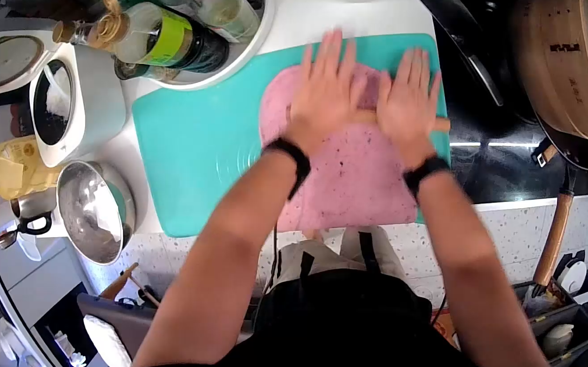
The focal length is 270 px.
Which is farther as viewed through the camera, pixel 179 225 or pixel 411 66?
pixel 179 225

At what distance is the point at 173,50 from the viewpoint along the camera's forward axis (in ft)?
0.945

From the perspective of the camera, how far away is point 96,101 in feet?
1.615

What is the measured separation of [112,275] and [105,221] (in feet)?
5.293

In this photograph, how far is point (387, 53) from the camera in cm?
39.0

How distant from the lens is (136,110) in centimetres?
50.4

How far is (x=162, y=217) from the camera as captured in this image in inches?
21.79

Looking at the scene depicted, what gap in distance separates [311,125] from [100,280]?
2.334m

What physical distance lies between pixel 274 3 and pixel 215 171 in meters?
0.335

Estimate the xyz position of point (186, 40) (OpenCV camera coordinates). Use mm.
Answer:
(-141, -190, 304)

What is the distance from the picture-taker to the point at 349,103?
0.399m

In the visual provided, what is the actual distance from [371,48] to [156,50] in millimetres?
323

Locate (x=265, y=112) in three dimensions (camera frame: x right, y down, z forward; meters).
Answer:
(-0.050, -0.125, 0.469)

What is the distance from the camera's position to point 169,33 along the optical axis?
261 mm

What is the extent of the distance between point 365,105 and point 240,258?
324mm

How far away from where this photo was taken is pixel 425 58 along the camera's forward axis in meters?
0.382

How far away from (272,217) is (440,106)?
347mm

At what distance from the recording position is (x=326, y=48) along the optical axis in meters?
0.383

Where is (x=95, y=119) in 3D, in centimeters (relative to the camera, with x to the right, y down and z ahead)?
(-46.2, -16.2, 50.3)
